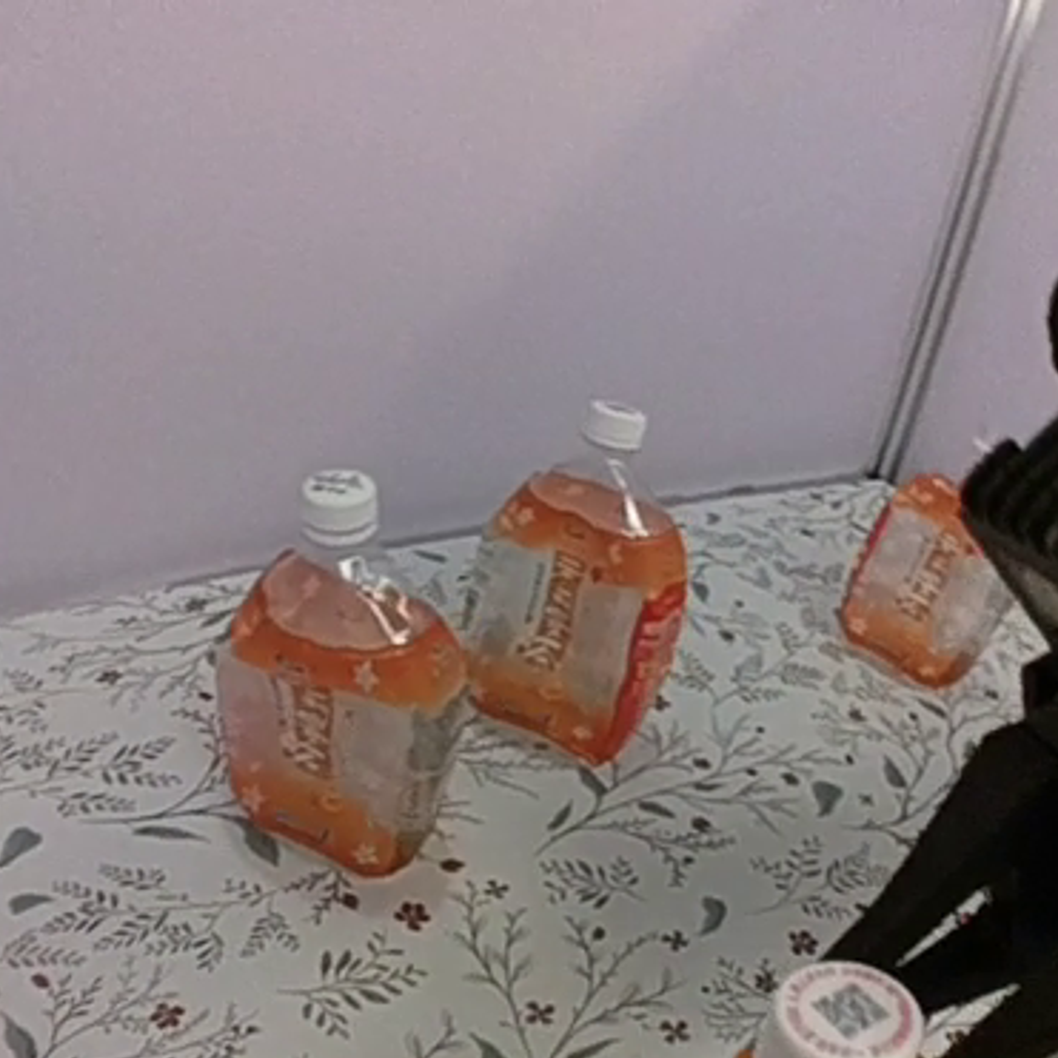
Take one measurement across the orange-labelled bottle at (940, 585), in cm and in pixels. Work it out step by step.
Actual size ≈ 11.0 cm
Endpoints: (868, 544), (999, 619)
Size in pixels = √((999 − 868)² + (619 − 544)²) = 151 px
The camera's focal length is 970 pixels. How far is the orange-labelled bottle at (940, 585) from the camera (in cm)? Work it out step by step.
Distance from the camera = focal length × actual size ÷ size in pixels = 970 × 11.0 ÷ 151 = 70.7 cm
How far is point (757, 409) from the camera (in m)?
0.918
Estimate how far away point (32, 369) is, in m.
0.498
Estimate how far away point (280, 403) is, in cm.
62.3
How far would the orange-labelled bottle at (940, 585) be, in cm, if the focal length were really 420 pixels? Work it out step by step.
Distance from the camera = focal length × actual size ÷ size in pixels = 420 × 11.0 ÷ 151 = 30.6 cm
